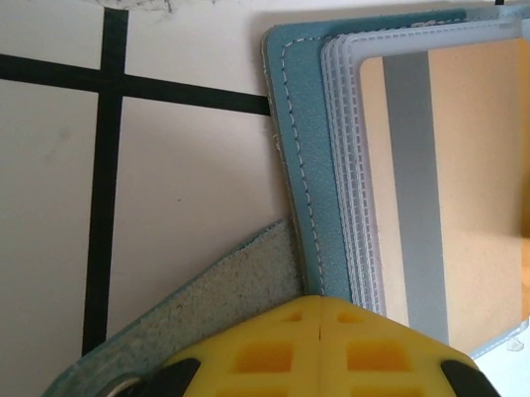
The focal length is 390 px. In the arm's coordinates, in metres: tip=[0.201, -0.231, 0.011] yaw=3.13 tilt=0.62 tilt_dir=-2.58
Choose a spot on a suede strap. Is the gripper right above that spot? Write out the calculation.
Suede strap: at (219, 301)
Where the gripper would land: (312, 309)
Gap right in the picture ~ -0.023 m
Gap up in the picture ~ 0.008 m
Picture right, in the arm's axes = (cos(yaw), sin(yaw)) = (cos(3.13), sin(3.13)) = (-1.000, 0.012)
Picture up, in the arm's axes = (-sin(yaw), cos(yaw)) = (-0.012, -1.000)
Move = gap right * picture right + gap up * picture up = -0.023 * (-1.000, 0.012) + 0.008 * (-0.012, -1.000) = (0.023, -0.008) m
Goal = tip + move = (0.201, -0.231) + (0.023, -0.008) = (0.224, -0.239) m
Length of the move = sqrt(0.023**2 + (-0.008)**2) = 0.024 m
Lined up (within 0.02 m)? 0.024 >= 0.02, so no
